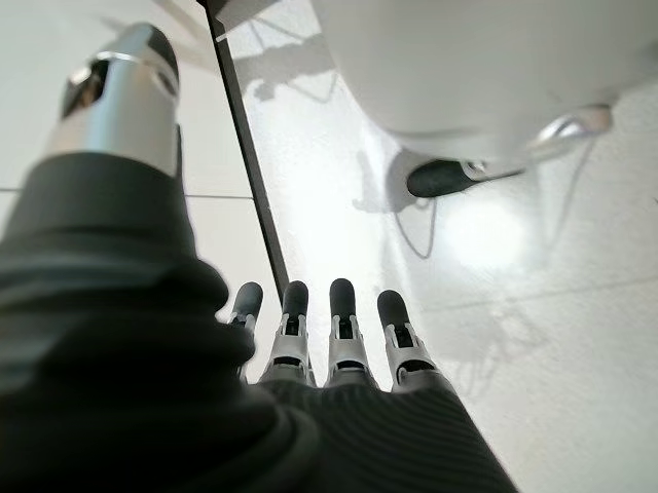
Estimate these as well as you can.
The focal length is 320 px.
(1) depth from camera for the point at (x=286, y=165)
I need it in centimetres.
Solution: about 66.3 cm
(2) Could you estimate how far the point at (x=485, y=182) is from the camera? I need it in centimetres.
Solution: about 55.8 cm
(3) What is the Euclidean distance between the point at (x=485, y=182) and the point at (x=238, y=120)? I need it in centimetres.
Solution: about 47.0 cm
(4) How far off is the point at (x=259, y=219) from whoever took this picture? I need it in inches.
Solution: about 25.0 in
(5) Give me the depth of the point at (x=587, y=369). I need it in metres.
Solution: about 0.535 m
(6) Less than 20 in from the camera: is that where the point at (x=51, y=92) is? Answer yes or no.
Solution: yes
